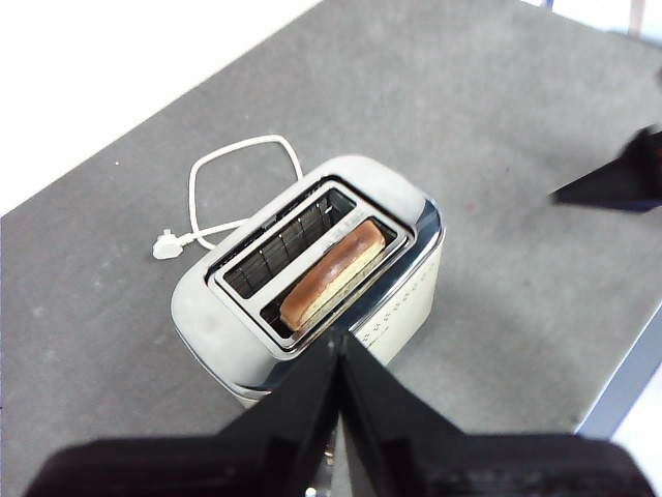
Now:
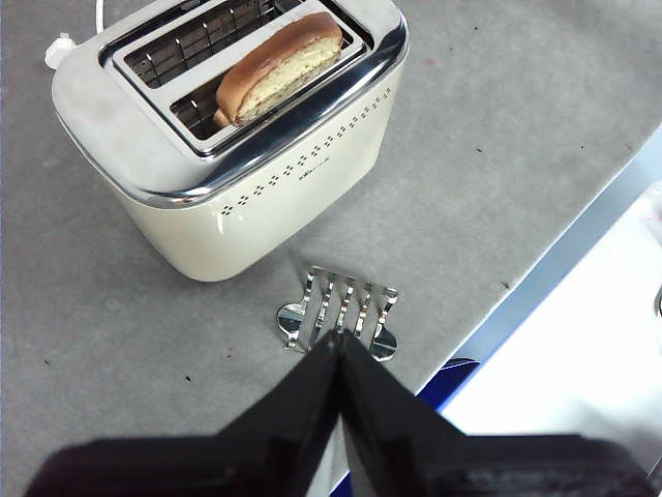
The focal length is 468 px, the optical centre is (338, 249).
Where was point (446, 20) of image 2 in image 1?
[478, 168]
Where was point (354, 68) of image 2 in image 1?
[400, 259]
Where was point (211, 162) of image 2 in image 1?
[295, 354]
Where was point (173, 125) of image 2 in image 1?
[263, 328]
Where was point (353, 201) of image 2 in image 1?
[415, 346]
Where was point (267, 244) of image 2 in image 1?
hidden
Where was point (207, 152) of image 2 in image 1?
[291, 347]
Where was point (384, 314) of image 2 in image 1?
hidden
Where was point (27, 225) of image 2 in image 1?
[144, 397]
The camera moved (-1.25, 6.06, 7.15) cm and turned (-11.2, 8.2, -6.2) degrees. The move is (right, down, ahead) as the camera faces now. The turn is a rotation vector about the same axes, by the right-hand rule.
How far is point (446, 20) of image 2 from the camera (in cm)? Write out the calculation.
Same point in image 1: (478, 168)
Lens distortion: small
Without the rotation = (478, 168) rotated by (11.2, -8.2, 6.2) degrees = (426, 86)
Disparity in y = 86 - 20 = 66 px
Pixels from centre = 86 - 249 = -163 px
Depth = (focal length · move down - pixels from centre · move ahead) / disparity = (468 · 6.06 - (-163) · 7.15) / 66 = (2836.08 - (-1165.45)) / 66 = 4001.53 / 66 = 60.6 cm
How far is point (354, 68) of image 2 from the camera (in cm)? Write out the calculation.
Same point in image 1: (400, 259)
Lens distortion: small
Without the rotation = (400, 259) rotated by (11.2, -8.2, 6.2) degrees = (337, 170)
Disparity in y = 170 - 68 = 102 px
Pixels from centre = 170 - 249 = -79 px
Depth = (focal length · move down - pixels from centre · move ahead) / disparity = (468 · 6.06 - (-79) · 7.15) / 102 = (2836.08 - (-564.85)) / 102 = 3400.93 / 102 = 33.3 cm
